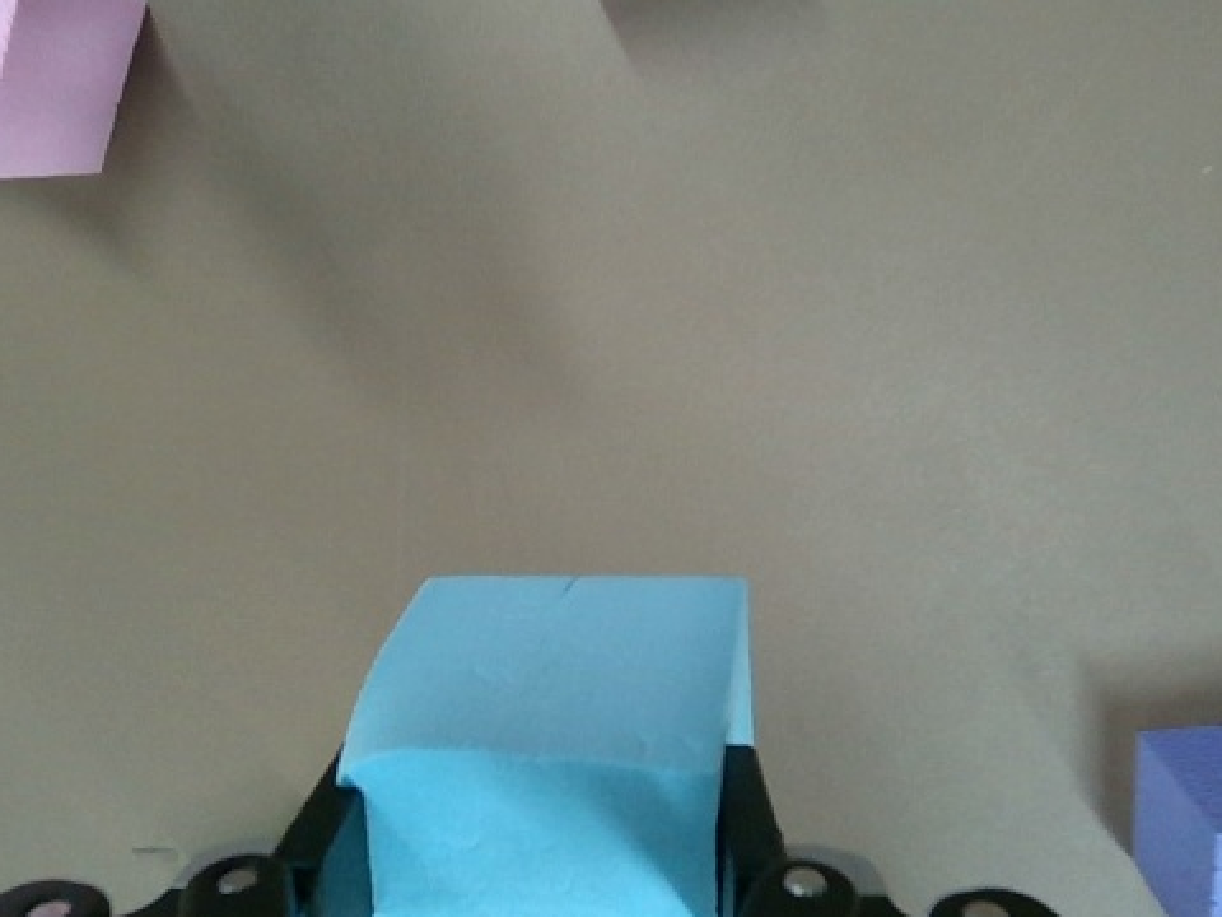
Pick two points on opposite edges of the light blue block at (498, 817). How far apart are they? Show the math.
True size: about 4.9 cm
Opposite edges: (370, 817), (716, 817)
Apparent size = 716 - 370 = 346 px
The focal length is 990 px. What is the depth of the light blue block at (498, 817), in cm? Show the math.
Distance = focal length * true size / apparent size = 990 * 4.9 / 346 = 14.0 cm
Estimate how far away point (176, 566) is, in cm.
38.1
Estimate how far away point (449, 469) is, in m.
0.360
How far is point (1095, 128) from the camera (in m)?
0.310
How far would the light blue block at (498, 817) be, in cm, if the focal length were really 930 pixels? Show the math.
Distance = focal length * true size / apparent size = 930 * 4.9 / 346 = 13.2 cm
